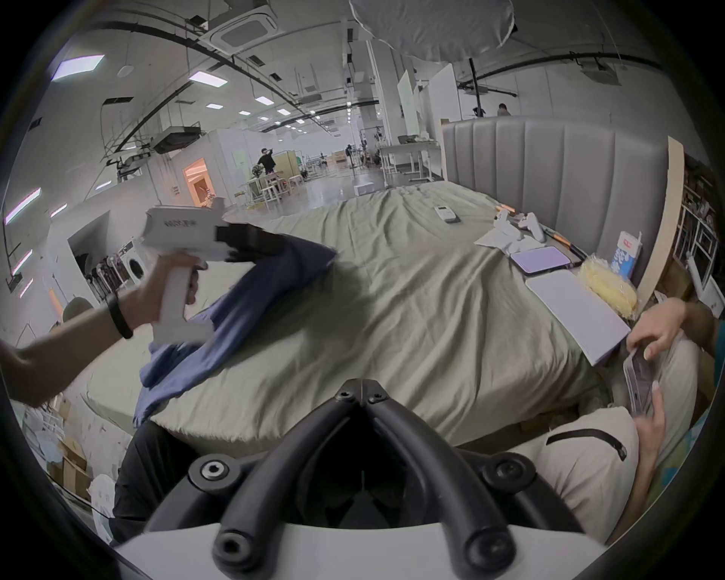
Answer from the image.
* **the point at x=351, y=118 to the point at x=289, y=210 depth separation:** 1.98 metres
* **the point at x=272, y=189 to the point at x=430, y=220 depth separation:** 3.89 metres
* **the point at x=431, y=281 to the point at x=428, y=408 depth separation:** 0.18 metres
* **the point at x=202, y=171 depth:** 5.06 metres
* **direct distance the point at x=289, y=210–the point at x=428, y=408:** 3.98 metres
